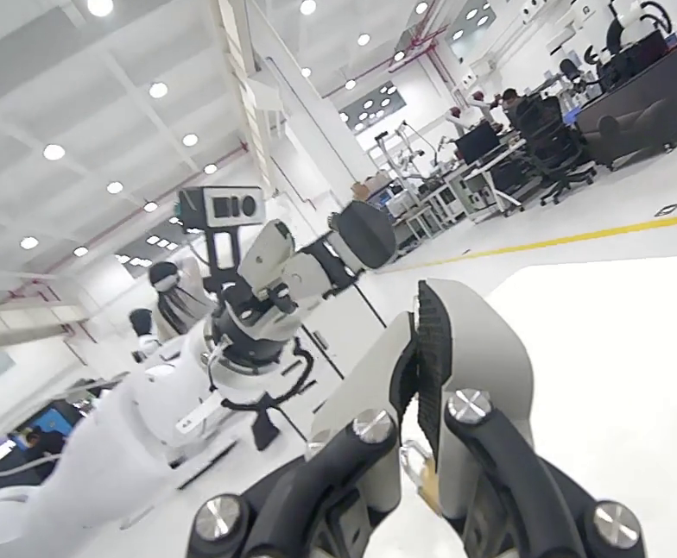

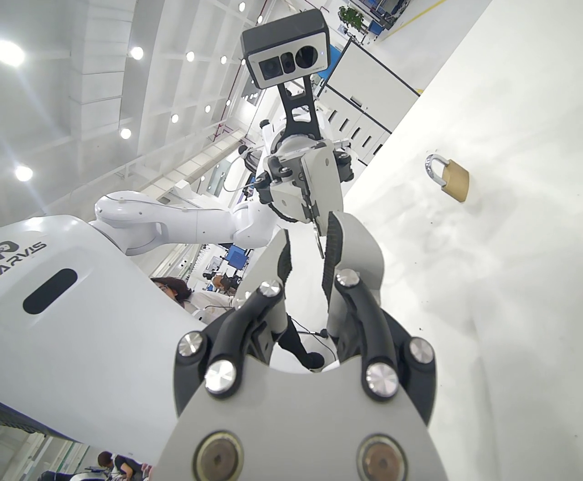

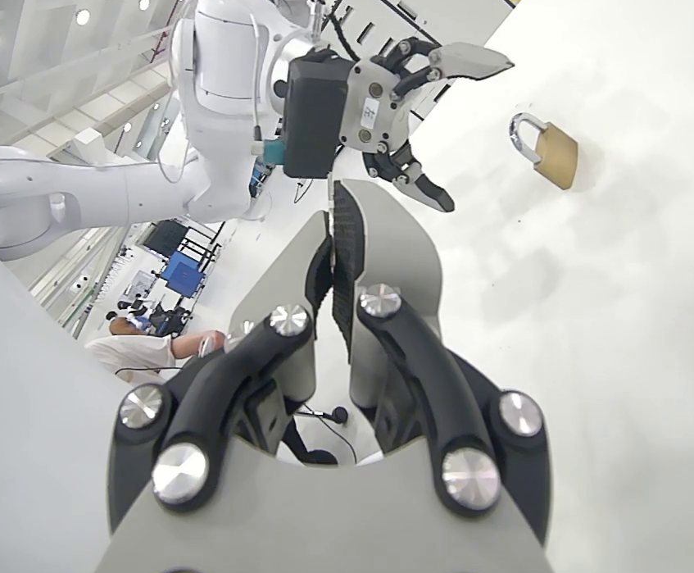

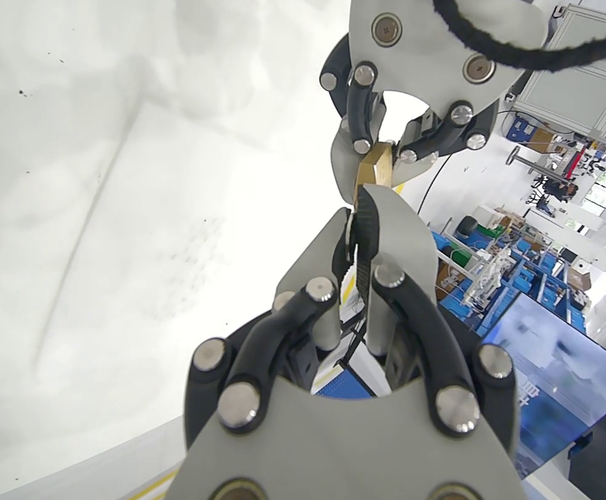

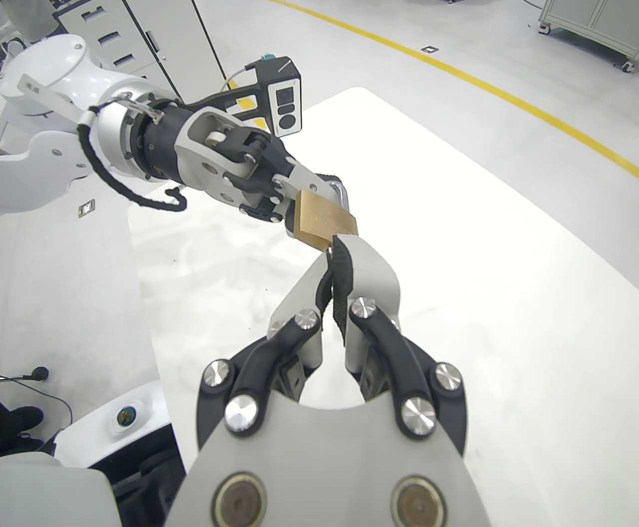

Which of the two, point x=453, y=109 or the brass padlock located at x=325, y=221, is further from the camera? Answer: point x=453, y=109
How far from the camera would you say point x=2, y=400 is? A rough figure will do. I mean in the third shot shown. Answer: 0.3 m
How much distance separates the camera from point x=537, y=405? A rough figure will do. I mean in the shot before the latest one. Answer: 1.9 m
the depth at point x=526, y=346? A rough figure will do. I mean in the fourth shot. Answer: 1.9 m
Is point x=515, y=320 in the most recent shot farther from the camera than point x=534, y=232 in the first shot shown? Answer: no
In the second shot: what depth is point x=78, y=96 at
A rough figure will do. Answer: 2.8 m
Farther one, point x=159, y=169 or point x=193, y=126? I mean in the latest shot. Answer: point x=159, y=169
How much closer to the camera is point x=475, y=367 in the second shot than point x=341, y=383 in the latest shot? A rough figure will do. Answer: 0.1 m
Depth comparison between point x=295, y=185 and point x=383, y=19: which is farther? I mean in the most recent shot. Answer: point x=383, y=19
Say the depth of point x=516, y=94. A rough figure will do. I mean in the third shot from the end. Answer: 0.4 m
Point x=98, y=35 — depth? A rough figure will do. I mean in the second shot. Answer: 2.5 m
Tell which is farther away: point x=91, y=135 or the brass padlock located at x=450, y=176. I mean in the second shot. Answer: point x=91, y=135
